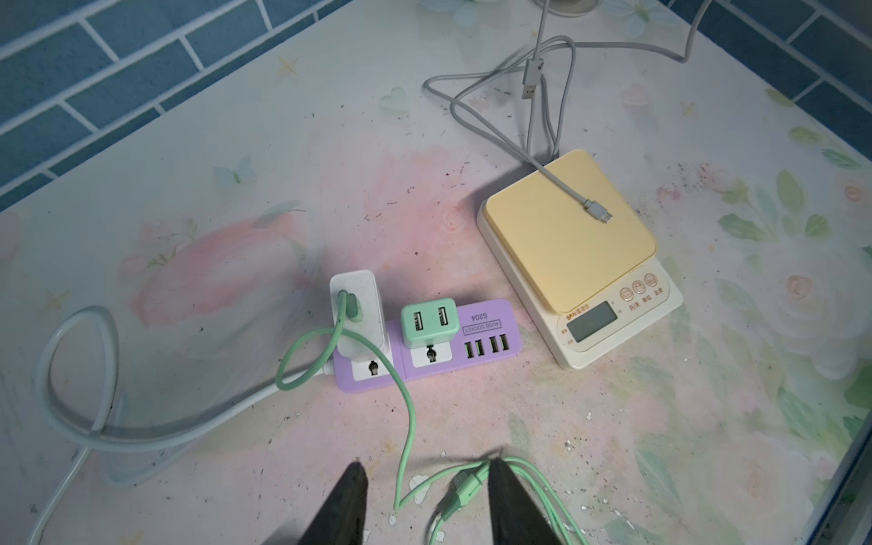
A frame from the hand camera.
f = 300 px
Ignore everything else; how wide is the yellow electronic scale? Answer: Edge to edge, the yellow electronic scale spans 13 centimetres.
Quick one: the green USB charger or the purple power strip, which is farther out from the camera? Answer: Between the purple power strip and the green USB charger, the more distant from the lens is the purple power strip.
Identify the one closer to the camera: the yellow electronic scale or the white adapter. Answer: Comparing how far the yellow electronic scale and the white adapter are from the camera, the nearer is the white adapter.
